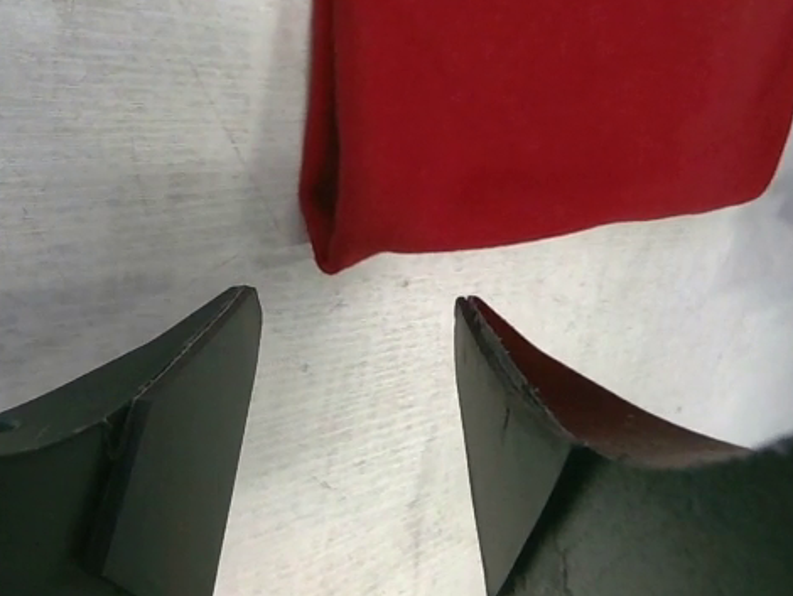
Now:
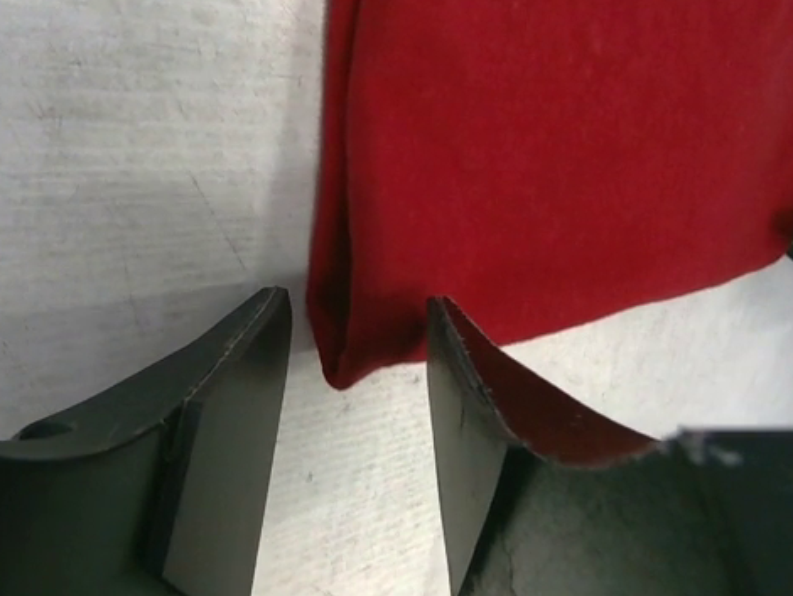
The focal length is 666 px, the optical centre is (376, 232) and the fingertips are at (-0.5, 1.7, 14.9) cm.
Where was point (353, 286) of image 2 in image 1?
[342, 180]
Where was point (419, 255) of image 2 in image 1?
[403, 154]
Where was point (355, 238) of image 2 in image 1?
[342, 133]
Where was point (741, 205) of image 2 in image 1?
[719, 141]
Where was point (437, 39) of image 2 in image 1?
out of view
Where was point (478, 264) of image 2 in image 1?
[461, 167]
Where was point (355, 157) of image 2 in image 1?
[342, 59]
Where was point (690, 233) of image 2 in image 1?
[669, 157]
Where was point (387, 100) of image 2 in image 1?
[371, 3]
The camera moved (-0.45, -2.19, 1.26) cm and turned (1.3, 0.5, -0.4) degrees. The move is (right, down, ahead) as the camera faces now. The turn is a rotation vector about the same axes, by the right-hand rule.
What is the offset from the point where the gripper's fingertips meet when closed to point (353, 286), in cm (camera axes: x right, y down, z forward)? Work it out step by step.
Match in image 1: (342, 180)
Lens distortion: small
With the camera's turn undone = (342, 180) rotated by (-1.3, -0.5, 0.4) degrees = (337, 195)
Shift in y = 195 - 286 = -91 px
Pixels from centre = 195 - 232 = -37 px
Depth = (focal length * move down - pixels from centre * move ahead) / shift = (666 * (-2.19) - (-37) * 1.26) / (-91) = (-1458.54 - (-46.62)) / (-91) = -1411.92 / (-91) = 15.5 cm
Right of the camera = (x - centre x) * depth / focal length = (353 - 376) * 15.5 / 666 = -0.5 cm
Down from the camera = (y - centre y) * depth / focal length = (286 - 232) * 15.5 / 666 = 1.3 cm
Offset = (right, down, depth) - fingertips = (-0.5, 1.3, 15.5) - (-0.5, 1.7, 14.9) = (0.0, -0.4, 0.6) cm
Between the fingers? maybe
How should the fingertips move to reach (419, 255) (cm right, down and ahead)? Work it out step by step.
Match in image 1: (403, 154)
Lens distortion: small
With the camera's turn undone = (403, 154) rotated by (-1.3, -0.5, 0.4) degrees = (398, 169)
Shift in y = 169 - 255 = -86 px
Pixels from centre = 169 - 232 = -63 px
Depth = (focal length * move down - pixels from centre * move ahead) / shift = (666 * (-2.19) - (-63) * 1.26) / (-86) = (-1458.54 - (-79.38)) / (-86) = -1379.16 / (-86) = 16.0 cm
Right of the camera = (x - centre x) * depth / focal length = (419 - 376) * 16.0 / 666 = 1.0 cm
Down from the camera = (y - centre y) * depth / focal length = (255 - 232) * 16.0 / 666 = 0.6 cm
Offset = (right, down, depth) - fingertips = (1.0, 0.6, 16.0) - (-0.5, 1.7, 14.9) = (1.5, -1.1, 1.1) cm
Between the fingers? no
